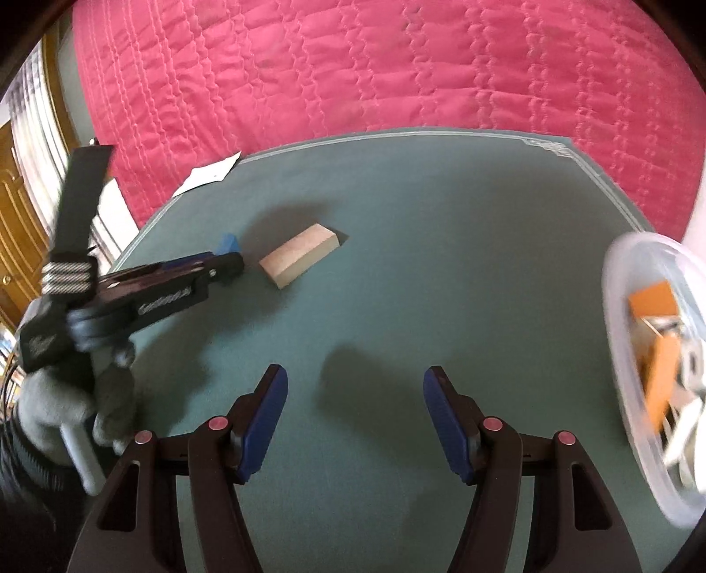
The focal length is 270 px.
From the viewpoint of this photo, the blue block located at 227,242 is 8.1 in away.
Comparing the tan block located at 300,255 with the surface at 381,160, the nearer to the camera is the tan block located at 300,255.
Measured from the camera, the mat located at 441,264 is 7.2 in away.
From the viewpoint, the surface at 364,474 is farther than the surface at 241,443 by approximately 1.8 in.
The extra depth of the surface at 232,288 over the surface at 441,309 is 2.1 in.
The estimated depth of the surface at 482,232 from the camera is 7.8 in.
